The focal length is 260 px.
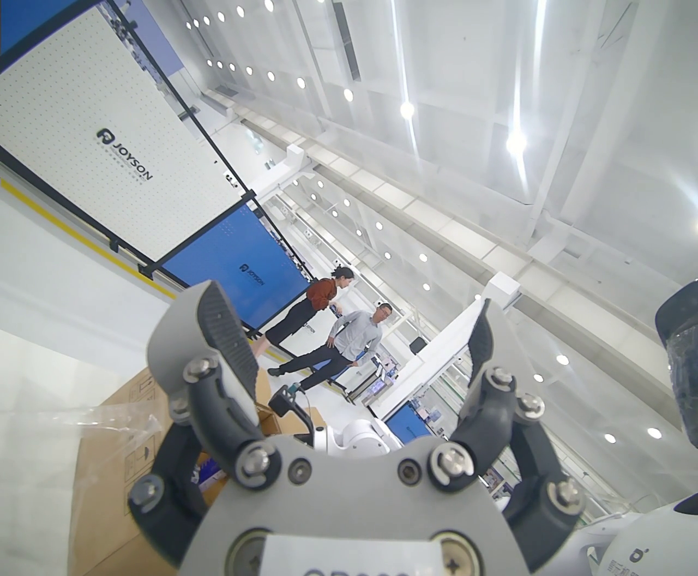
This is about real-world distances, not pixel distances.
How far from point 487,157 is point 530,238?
2.516 metres

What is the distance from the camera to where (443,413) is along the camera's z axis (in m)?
7.784

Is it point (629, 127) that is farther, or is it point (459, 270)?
point (459, 270)

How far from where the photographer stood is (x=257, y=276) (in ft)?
9.740

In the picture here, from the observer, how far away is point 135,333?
160.6 cm

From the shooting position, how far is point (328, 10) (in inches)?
243.33

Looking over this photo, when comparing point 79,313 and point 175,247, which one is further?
point 175,247

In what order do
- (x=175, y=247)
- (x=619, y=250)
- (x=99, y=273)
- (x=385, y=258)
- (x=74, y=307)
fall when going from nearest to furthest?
(x=74, y=307), (x=99, y=273), (x=175, y=247), (x=619, y=250), (x=385, y=258)

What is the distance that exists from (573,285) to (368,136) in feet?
24.533

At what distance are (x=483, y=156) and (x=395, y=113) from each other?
2.852 metres

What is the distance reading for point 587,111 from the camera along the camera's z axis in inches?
185.69

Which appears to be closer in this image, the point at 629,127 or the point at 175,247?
the point at 175,247

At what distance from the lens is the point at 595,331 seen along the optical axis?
18.785ft

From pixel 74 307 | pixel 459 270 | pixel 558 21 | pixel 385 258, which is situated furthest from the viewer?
pixel 385 258

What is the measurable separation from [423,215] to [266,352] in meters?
6.665

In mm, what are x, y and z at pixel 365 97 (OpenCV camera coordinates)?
(306, -5760, 7716)

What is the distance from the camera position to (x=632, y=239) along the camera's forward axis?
513.1 centimetres

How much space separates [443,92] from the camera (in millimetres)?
6342

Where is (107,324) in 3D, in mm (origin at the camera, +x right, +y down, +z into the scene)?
(-1446, 215, 1447)

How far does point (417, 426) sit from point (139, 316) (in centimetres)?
733.1

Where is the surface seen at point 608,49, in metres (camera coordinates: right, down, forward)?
(4.357, -4.110, 3.772)

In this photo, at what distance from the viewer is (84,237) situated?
1747mm

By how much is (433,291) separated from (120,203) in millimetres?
8667
